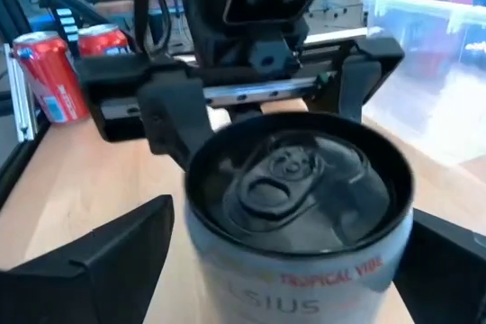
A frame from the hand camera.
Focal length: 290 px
- Do the jaws appear to the right of the red can at pixel [40, 49]? Format: JSON
- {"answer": true}
- In the picture, would the red can at pixel [40, 49] be moved right or left to get to the soda can at pixel [300, 188]? Format: JSON
- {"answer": "right"}
- Picture-wise, does getting the soda can at pixel [300, 188] to the red can at pixel [40, 49] require moving it down or up? Format: JSON
- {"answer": "up"}
- in terms of distance from the camera, is the red can at pixel [40, 49] farther or closer than the soda can at pixel [300, 188]? Format: JSON
- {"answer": "farther"}
